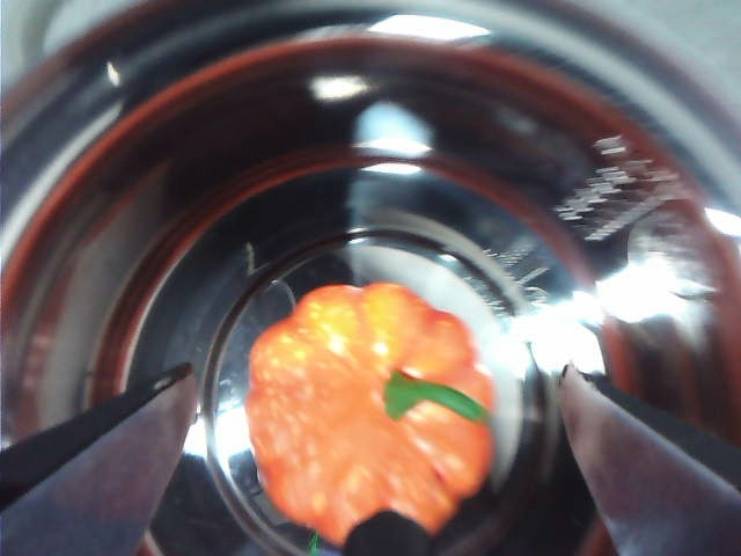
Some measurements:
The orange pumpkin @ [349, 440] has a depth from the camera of 105 mm.
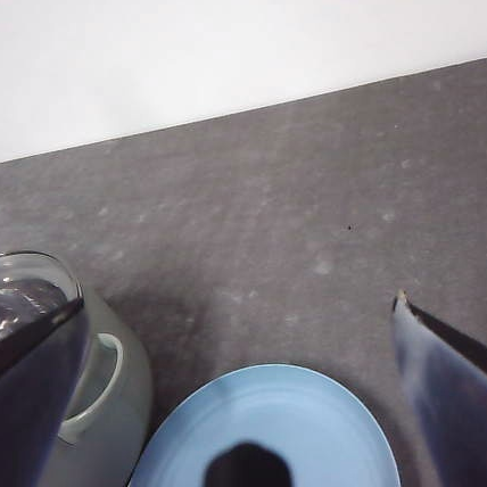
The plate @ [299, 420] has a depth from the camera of 402 mm.
